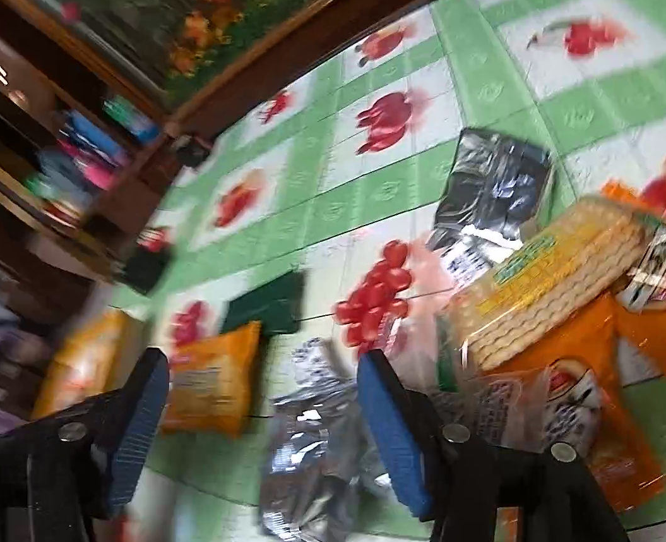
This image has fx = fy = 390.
(1) For this image, determine the depth of the surface at (325, 341).
Solution: 247 mm.
(2) For this image, determine the depth of the surface at (339, 79).
Solution: 470 mm.
(3) For this image, determine the depth of the surface at (399, 107).
Solution: 347 mm.
(4) For this image, determine the depth of the surface at (79, 451).
Solution: 61 mm.
(5) For this image, determine the depth of the surface at (21, 263).
Solution: 2930 mm.
(6) For this image, determine the depth of the surface at (430, 343).
Solution: 201 mm.
(7) is the camera less than 500 mm away from the surface at (355, 36)
Solution: No.
